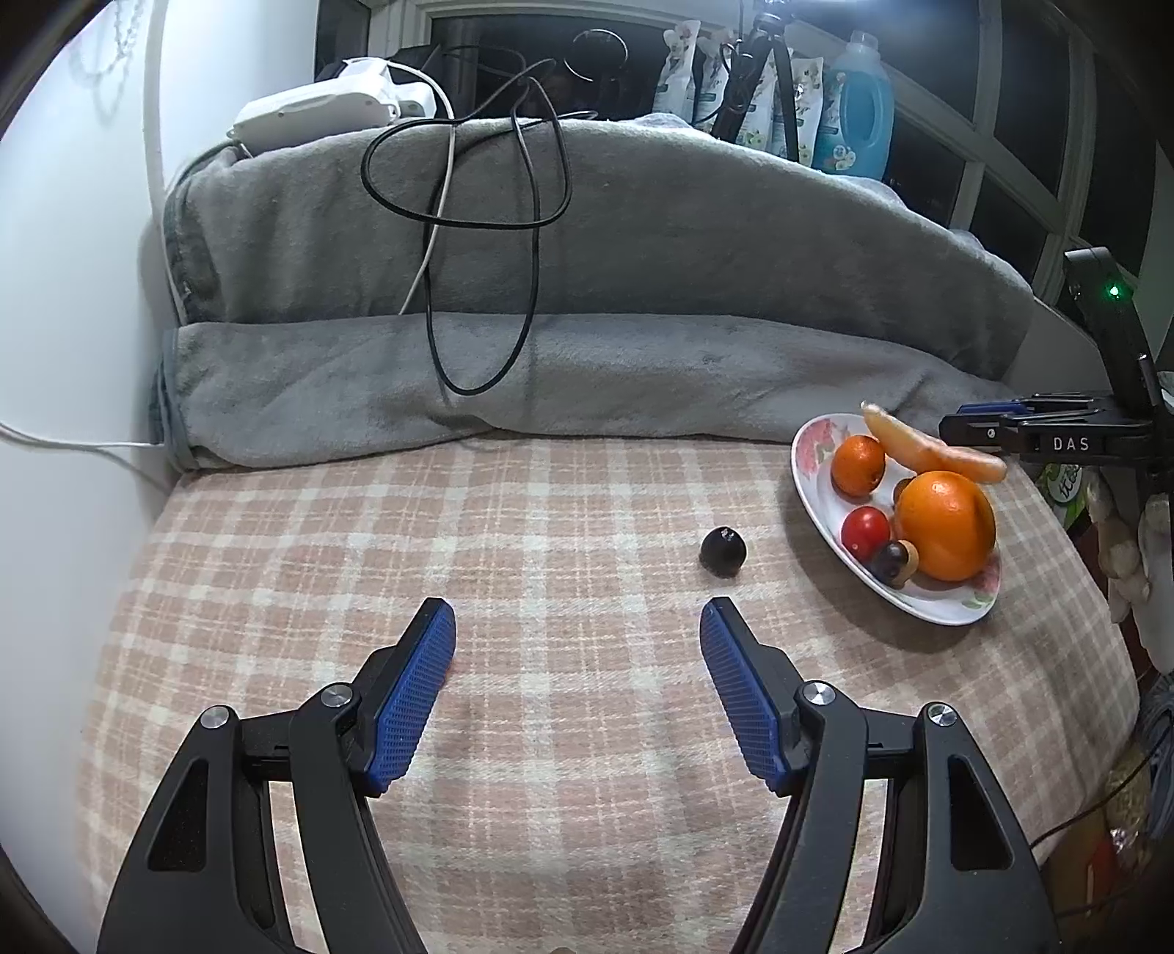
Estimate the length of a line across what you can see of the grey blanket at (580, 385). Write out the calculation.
True span ≈ 7.9 cm
Opposite edges: (578, 315), (583, 434)
Apparent span = √((583 - 578)² + (434 - 315)²) = 119 px
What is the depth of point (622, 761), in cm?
16.0
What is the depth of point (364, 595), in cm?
20.4
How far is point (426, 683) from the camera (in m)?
0.091
